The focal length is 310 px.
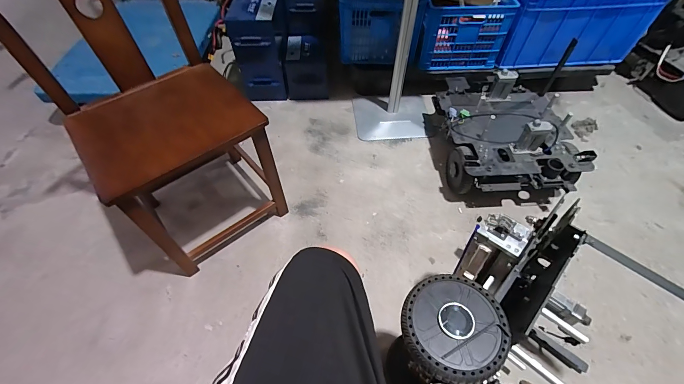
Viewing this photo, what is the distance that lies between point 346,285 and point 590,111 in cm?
154.0

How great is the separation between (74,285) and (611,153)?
6.400 feet

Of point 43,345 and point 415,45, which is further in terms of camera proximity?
point 415,45

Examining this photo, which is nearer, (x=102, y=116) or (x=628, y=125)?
(x=102, y=116)

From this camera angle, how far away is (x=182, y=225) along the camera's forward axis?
1.082 m

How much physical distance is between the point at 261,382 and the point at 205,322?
58.6cm

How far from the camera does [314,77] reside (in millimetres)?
1426

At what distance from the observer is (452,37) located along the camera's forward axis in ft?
4.166

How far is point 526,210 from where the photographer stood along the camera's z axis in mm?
1094

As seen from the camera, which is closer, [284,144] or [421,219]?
[421,219]

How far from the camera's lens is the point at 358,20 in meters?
1.253

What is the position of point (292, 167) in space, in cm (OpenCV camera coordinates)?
(-19.7, -9.6, 123.1)

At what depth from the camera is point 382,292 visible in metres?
0.944

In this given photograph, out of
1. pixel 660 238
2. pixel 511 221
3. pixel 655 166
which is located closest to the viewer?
pixel 511 221

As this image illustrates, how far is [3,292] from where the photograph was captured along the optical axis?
0.922m

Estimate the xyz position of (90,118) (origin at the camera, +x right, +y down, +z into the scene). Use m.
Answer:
(-0.651, -0.189, 0.803)

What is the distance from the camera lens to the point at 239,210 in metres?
1.132

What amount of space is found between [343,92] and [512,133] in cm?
75.6

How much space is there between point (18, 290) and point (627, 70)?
2.523 meters

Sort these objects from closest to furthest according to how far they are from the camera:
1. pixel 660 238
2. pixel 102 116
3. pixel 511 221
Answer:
pixel 511 221 < pixel 102 116 < pixel 660 238

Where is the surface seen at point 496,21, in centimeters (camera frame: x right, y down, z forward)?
(59.8, -66.2, 120.4)

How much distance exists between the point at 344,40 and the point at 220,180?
783 mm

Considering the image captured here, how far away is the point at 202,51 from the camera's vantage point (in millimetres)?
1450
